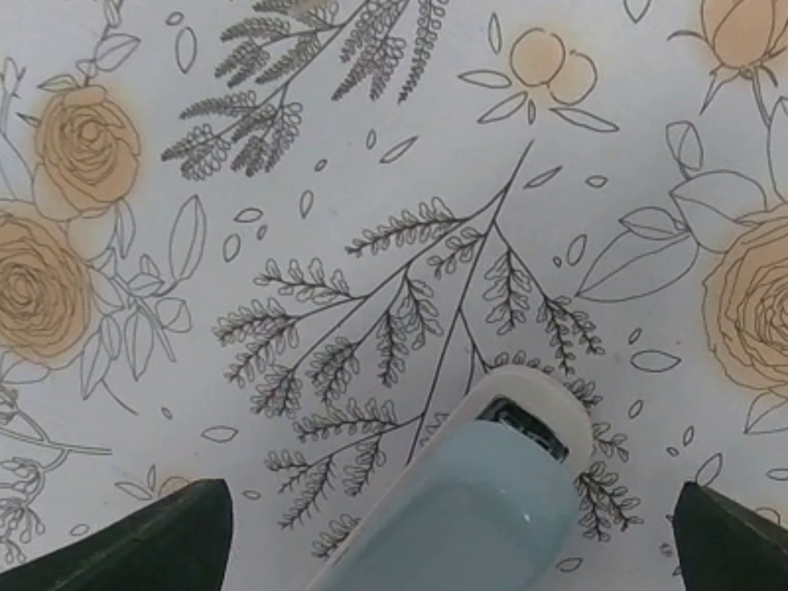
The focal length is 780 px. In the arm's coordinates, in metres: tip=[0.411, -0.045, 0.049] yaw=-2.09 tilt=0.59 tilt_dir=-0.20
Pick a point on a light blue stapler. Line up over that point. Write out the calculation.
Light blue stapler: pixel (465, 528)
Going straight down, the gripper lands at: (454, 500)
Gap right in the image ~ 0.006 m
Gap up in the image ~ 0.003 m
Image right, in the arm's axes = (cos(yaw), sin(yaw)) = (cos(-2.09), sin(-2.09)) = (-0.496, -0.868)
Image up, in the arm's axes = (-sin(yaw), cos(yaw)) = (0.868, -0.496)
Move = gap right * image right + gap up * image up = 0.006 * (-0.496, -0.868) + 0.003 * (0.868, -0.496) = (0.000, -0.007) m
New position = tip + move = (0.411, -0.045) + (0.000, -0.007) = (0.411, -0.052) m
Distance to move = sqrt(0.000**2 + (-0.007)**2) = 0.007 m
Already lined up (within 0.02 m)? 0.007 < 0.02, so yes
